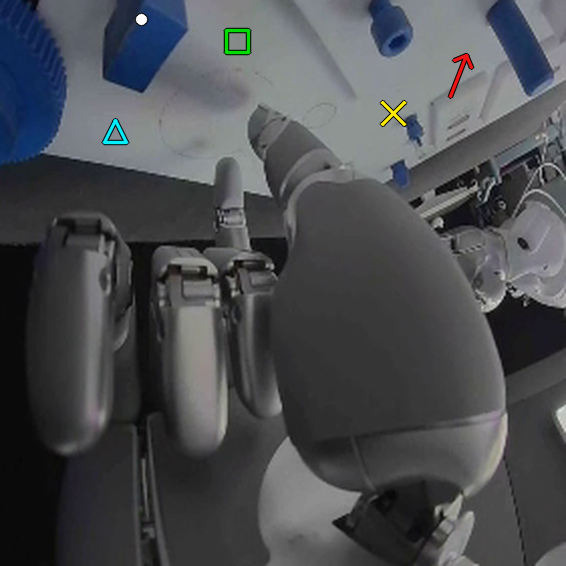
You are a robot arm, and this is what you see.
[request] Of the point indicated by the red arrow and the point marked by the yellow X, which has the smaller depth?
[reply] point indicated by the red arrow
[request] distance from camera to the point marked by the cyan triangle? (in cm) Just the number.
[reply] 10.0
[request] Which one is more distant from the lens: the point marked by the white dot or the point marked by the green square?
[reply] point marked by the green square
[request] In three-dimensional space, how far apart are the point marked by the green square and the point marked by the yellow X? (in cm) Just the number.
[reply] 14.1
